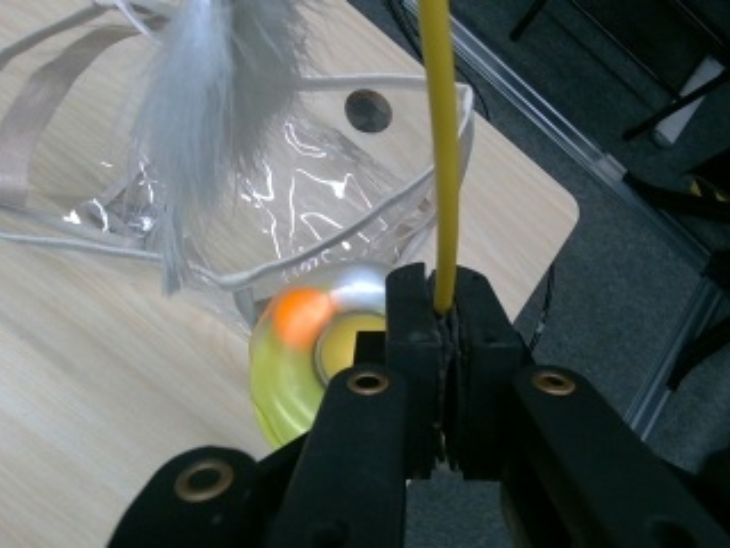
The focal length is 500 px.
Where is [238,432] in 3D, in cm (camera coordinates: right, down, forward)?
(-10.7, 13.5, 42.7)

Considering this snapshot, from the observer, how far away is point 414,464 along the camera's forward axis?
8.2 cm

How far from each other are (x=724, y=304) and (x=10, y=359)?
4.980 feet

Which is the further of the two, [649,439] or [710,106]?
[710,106]

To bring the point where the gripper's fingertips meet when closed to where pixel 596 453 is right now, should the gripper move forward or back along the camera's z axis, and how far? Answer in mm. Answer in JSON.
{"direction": "back", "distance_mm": 56}

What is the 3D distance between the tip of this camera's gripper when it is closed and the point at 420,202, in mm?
392

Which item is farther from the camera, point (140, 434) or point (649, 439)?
point (649, 439)

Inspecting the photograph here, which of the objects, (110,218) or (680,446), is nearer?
(110,218)

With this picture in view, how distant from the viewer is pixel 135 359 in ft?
1.387

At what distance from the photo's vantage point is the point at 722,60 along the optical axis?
98.2 centimetres

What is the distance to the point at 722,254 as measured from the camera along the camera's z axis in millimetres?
1262

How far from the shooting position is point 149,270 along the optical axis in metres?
0.438

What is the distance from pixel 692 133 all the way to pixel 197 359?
150.2 centimetres

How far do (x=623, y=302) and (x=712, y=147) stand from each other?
578 mm

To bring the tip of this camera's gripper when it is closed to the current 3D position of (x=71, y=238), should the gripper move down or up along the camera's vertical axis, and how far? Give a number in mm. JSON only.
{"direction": "up", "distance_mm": 37}

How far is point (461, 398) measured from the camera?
3.13 inches

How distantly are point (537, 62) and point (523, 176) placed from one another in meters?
0.941

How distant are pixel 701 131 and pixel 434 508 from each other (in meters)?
1.268

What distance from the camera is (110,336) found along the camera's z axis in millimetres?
422

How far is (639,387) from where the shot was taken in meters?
1.184

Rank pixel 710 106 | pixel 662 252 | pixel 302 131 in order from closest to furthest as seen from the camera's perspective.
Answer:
1. pixel 302 131
2. pixel 662 252
3. pixel 710 106

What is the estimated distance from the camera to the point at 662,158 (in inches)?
52.16

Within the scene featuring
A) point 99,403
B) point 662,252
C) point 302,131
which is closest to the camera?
point 99,403

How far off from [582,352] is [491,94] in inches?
26.98

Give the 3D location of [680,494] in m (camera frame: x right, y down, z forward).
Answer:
(0.032, 0.022, 0.049)

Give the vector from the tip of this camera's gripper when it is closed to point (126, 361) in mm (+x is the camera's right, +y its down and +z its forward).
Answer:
(-212, 67, 309)

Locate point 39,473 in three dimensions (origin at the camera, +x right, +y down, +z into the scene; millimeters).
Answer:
(-251, 155, 394)
